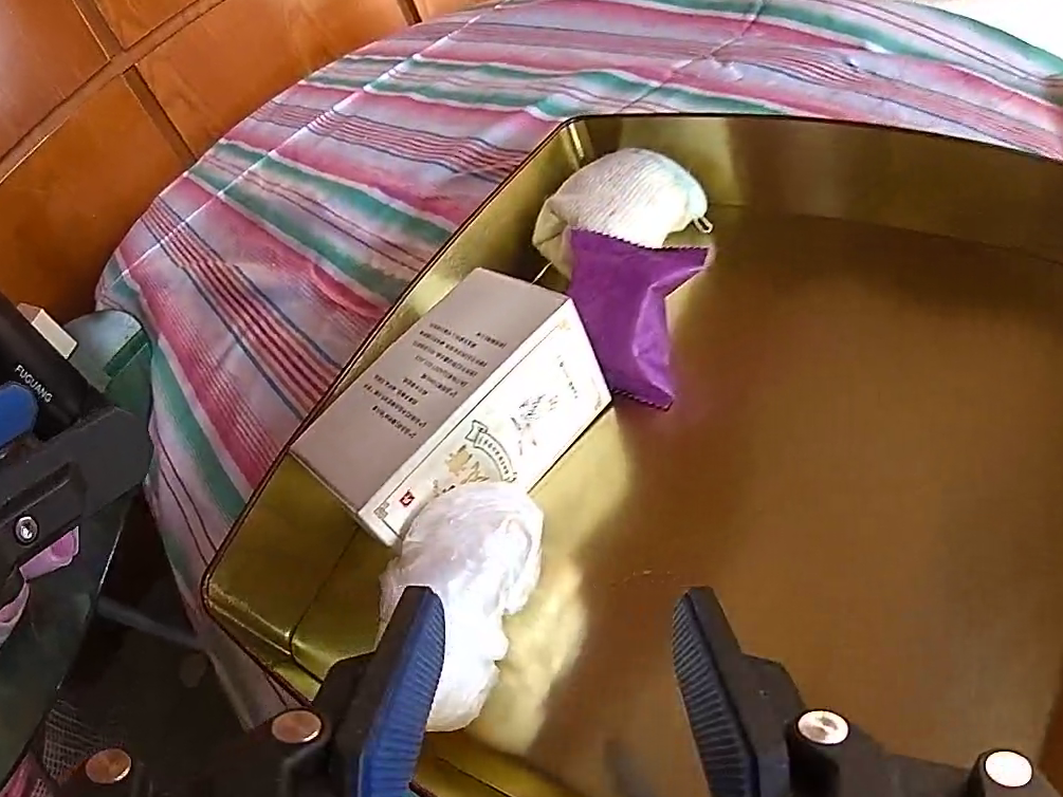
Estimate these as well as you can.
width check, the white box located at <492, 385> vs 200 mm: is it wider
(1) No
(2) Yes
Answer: 1
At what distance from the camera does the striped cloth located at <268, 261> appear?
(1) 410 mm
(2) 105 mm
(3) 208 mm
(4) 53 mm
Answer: 1
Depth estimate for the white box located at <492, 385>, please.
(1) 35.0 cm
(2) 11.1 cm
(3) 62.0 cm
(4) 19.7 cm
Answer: 4
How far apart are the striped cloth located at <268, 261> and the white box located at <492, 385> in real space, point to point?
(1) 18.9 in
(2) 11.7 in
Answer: 2
